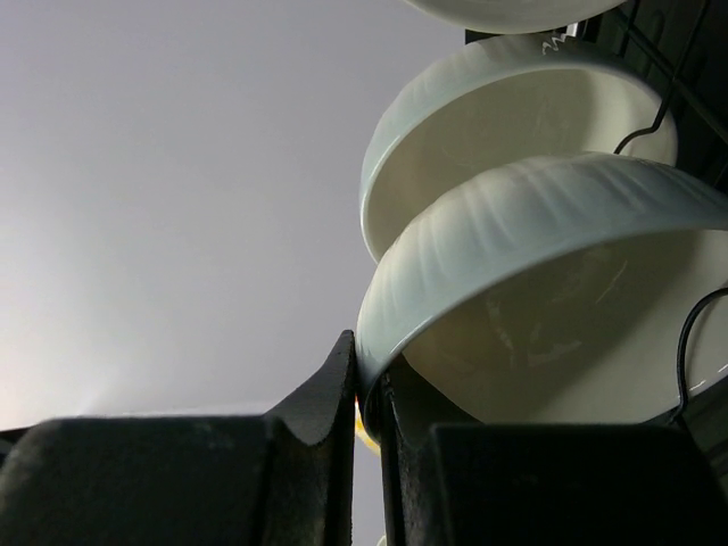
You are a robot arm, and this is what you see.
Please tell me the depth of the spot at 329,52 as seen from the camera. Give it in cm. Approx. 36.2 cm
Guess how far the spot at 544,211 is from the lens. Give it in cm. Approx. 9.4 cm
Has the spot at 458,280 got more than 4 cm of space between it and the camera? Yep
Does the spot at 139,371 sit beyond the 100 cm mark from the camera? Nope
